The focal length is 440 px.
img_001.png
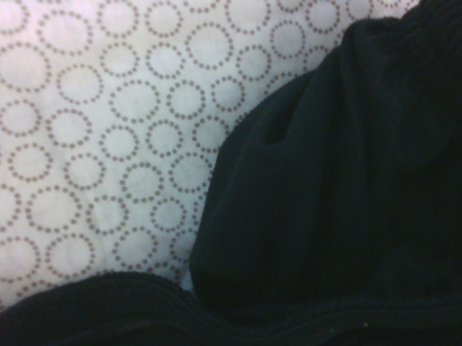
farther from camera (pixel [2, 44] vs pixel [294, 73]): pixel [294, 73]
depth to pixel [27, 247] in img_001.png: 15 cm
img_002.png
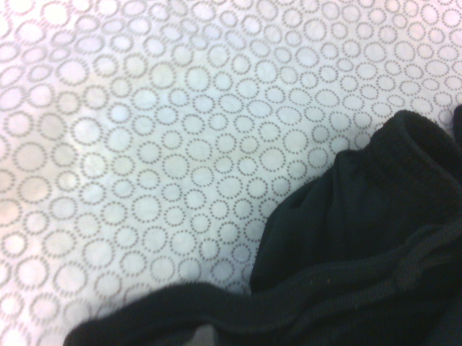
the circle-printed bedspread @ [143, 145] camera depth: 29 cm
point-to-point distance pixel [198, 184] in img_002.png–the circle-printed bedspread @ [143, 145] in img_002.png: 4 cm
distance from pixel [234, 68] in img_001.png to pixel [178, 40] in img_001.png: 2 cm
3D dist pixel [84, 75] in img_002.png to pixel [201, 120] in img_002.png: 8 cm
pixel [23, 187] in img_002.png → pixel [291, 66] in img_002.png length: 19 cm
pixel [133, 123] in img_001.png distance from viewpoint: 16 cm
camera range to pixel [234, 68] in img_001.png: 17 cm
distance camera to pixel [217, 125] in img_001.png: 16 cm
